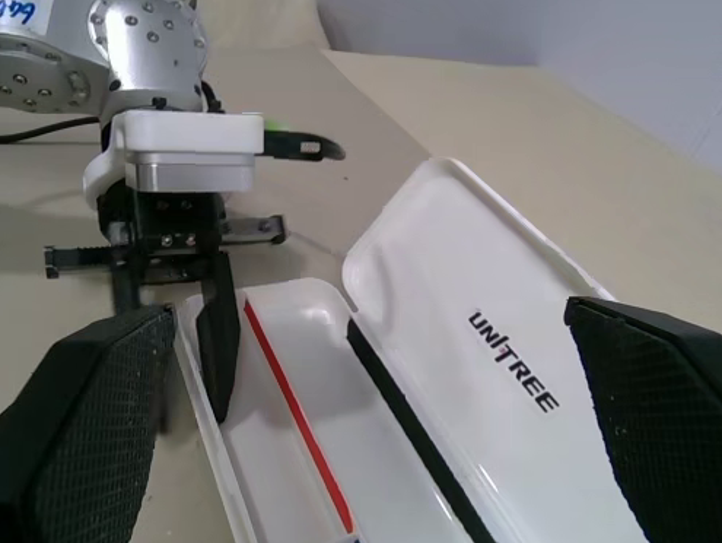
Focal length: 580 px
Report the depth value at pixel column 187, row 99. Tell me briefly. 26.9 centimeters from the camera.
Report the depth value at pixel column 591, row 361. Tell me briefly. 9.8 centimeters from the camera.
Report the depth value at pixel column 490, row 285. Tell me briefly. 27.3 centimeters from the camera.
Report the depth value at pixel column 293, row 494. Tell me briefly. 23.2 centimeters from the camera.
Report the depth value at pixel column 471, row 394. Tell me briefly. 26.6 centimeters from the camera.
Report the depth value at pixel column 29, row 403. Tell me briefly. 6.3 centimeters from the camera.
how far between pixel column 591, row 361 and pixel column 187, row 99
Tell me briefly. That's roughly 23.0 centimeters.
